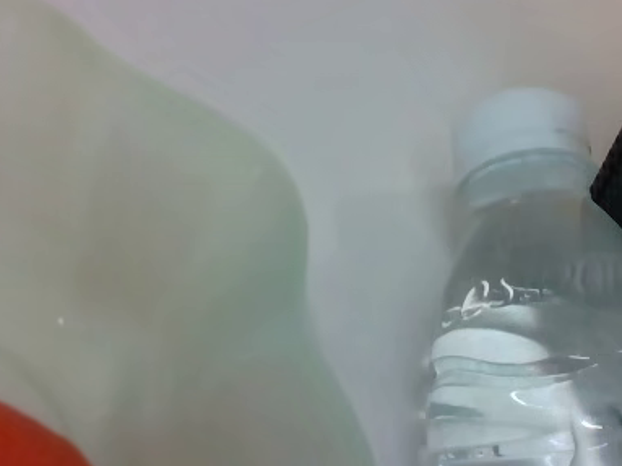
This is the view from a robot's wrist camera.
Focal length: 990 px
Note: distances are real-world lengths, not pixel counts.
**Point (x=395, y=385) to point (x=349, y=135), how far?**
About 7.1cm

**Is the gap between the camera and point (x=395, y=385) smaller than 16cm?**
No

**What is the distance between the camera and point (x=364, y=358)?**
About 24.5cm

